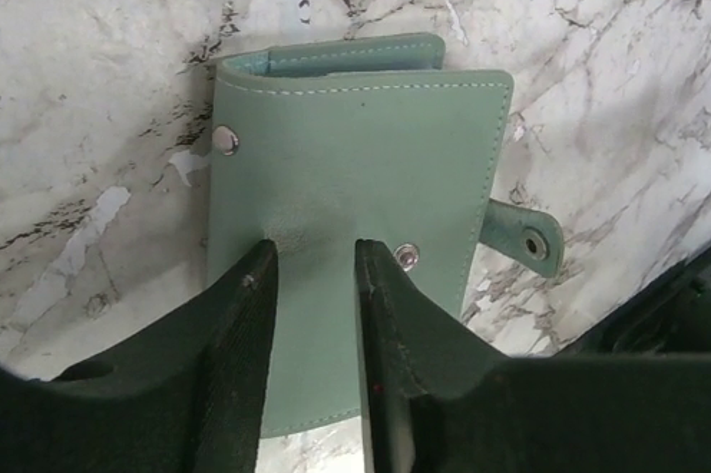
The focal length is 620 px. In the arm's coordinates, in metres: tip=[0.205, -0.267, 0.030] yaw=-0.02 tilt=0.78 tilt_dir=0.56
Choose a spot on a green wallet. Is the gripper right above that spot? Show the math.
Green wallet: pixel (359, 132)
Where the gripper would land: (307, 247)
Gap right in the picture ≈ 0.013 m
Gap up in the picture ≈ 0.028 m
Picture right, in the arm's axes = (cos(yaw), sin(yaw)) = (cos(-0.02), sin(-0.02)) = (1.000, -0.020)
Picture up, in the arm's axes = (-sin(yaw), cos(yaw)) = (0.020, 1.000)
Move = gap right × picture right + gap up × picture up = 0.013 × (1.000, -0.020) + 0.028 × (0.020, 1.000) = (0.014, 0.028) m
Goal = tip + move = (0.205, -0.267) + (0.014, 0.028) = (0.219, -0.239) m
Length of the move = √(0.014² + 0.028²) = 0.031 m
Lined up (within 0.02 m)? 0.031 ≥ 0.02, so no
